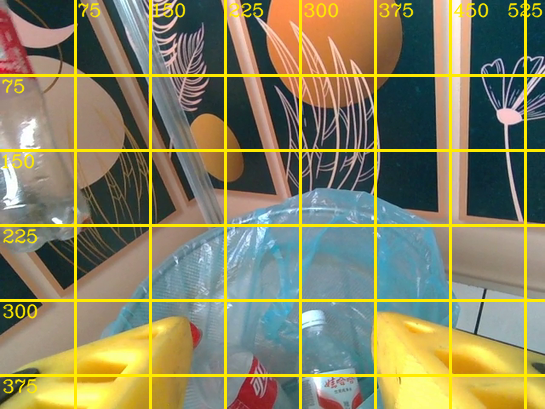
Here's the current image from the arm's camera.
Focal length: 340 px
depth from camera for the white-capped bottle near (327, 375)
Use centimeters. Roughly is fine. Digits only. 36
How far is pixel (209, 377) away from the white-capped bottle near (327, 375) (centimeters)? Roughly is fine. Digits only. 13
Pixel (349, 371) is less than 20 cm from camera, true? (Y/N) N
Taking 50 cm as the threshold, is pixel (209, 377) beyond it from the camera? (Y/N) N
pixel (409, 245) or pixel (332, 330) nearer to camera pixel (409, 245)
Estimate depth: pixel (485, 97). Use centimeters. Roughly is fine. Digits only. 45
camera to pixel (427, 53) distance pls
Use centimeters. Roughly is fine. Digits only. 46
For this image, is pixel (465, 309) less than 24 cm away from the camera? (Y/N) N
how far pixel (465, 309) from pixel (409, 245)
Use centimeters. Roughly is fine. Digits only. 34
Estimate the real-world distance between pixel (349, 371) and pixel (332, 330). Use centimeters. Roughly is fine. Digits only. 5
